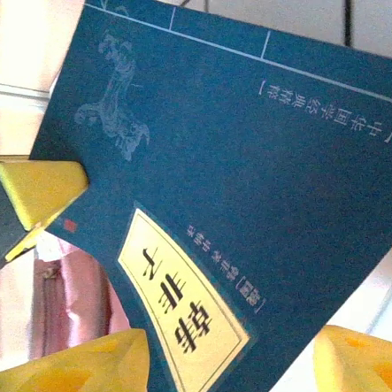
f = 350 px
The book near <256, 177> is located 0.055 meters from the end effector's fingertips.
